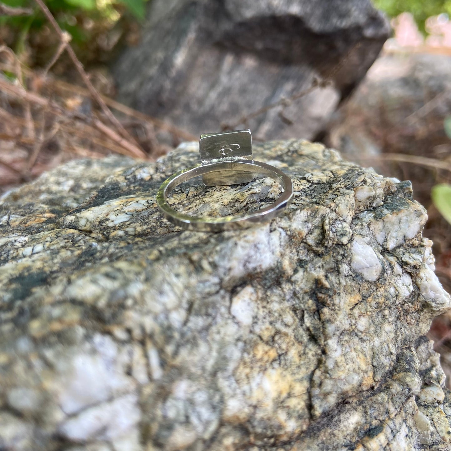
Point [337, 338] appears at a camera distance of 7.7 cm.
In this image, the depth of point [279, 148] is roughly 10.3 cm.
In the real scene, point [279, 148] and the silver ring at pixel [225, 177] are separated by 1.4 cm, point to point.
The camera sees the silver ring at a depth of 9.4 cm.
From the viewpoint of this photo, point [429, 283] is 8.3 cm away.
